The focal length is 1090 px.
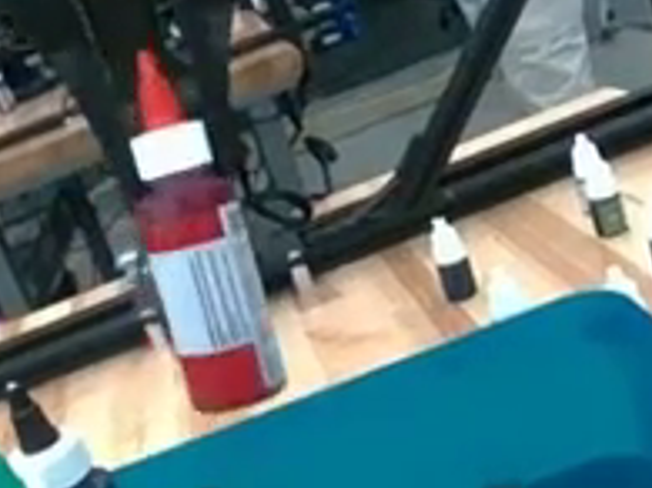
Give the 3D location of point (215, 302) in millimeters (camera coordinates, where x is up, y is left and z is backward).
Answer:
(-21, 39, -374)

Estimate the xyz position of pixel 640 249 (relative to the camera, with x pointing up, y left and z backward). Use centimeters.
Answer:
(-0.4, -17.5, -62.0)

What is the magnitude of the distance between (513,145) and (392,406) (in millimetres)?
428

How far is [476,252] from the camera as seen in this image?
70.2 cm

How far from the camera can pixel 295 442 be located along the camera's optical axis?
417 millimetres

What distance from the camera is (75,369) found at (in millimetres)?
755

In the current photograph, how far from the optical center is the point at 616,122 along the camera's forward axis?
2.614 ft

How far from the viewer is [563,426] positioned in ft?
1.42

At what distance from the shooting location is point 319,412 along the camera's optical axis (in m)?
0.41

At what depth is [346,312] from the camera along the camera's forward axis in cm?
67.1

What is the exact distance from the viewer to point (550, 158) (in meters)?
0.78

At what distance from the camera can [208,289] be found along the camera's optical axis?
1.221ft

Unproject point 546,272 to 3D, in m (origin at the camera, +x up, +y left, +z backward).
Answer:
(-0.018, -0.126, -0.633)
